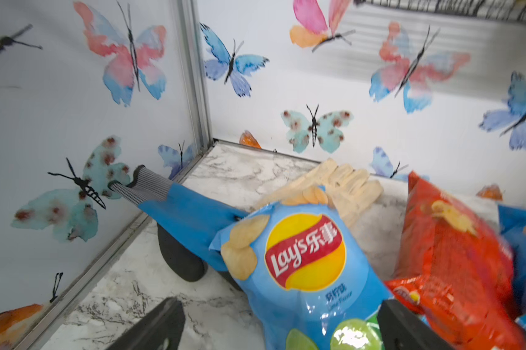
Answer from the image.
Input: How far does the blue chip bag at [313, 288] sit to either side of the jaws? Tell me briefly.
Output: 0.028 m right.
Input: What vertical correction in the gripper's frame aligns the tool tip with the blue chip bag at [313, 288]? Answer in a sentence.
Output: The gripper should go 0.059 m down.
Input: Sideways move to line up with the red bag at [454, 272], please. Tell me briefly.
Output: Looks like 0.164 m right.
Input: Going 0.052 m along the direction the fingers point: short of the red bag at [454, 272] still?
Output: Yes
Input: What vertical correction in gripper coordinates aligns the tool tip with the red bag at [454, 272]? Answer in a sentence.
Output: Move the gripper 0.066 m down.
